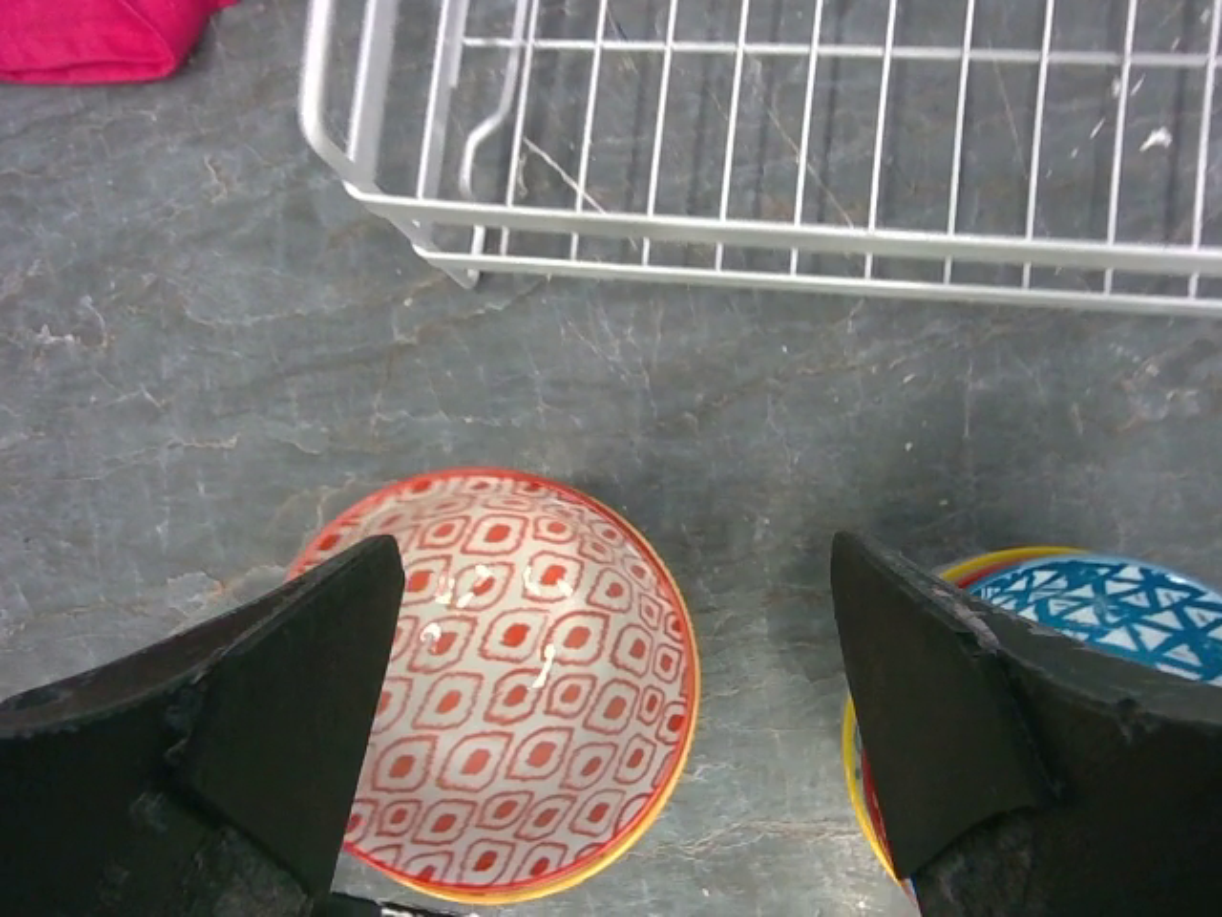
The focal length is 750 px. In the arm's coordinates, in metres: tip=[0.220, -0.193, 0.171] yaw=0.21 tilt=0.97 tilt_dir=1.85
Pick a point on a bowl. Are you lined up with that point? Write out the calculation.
Bowl: pixel (531, 734)
Spot straight below the gripper: (635, 543)
Offset right in the picture ≈ -0.030 m
Offset up in the picture ≈ -0.054 m
Picture right, in the arm's axes = (cos(yaw), sin(yaw)) = (cos(0.21), sin(0.21)) = (0.978, 0.208)
Picture up, in the arm's axes = (-sin(yaw), cos(yaw)) = (-0.208, 0.978)
Move = offset right * picture right + offset up * picture up = -0.030 * (0.978, 0.208) + (-0.054) * (-0.208, 0.978) = (-0.018, -0.059) m
New position = tip + move = (0.220, -0.193) + (-0.018, -0.059) = (0.202, -0.252) m
Distance to move = sqrt((-0.018)^2 + (-0.059)^2) = 0.062 m
Lined up (within 0.02 m)? 0.062 >= 0.02, so no
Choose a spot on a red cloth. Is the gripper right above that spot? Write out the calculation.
Red cloth: pixel (62, 42)
Spot straight below the gripper: (635, 543)
Offset right in the picture ≈ -0.265 m
Offset up in the picture ≈ 0.224 m
Picture right, in the arm's axes = (cos(yaw), sin(yaw)) = (cos(0.21), sin(0.21)) = (0.978, 0.208)
Picture up, in the arm's axes = (-sin(yaw), cos(yaw)) = (-0.208, 0.978)
Move = offset right * picture right + offset up * picture up = -0.265 * (0.978, 0.208) + 0.224 * (-0.208, 0.978) = (-0.306, 0.164) m
New position = tip + move = (0.220, -0.193) + (-0.306, 0.164) = (-0.086, -0.029) m
Distance to move = sqrt((-0.306)^2 + 0.164^2) = 0.347 m
Lined up (within 0.02 m)? 0.347 >= 0.02, so no
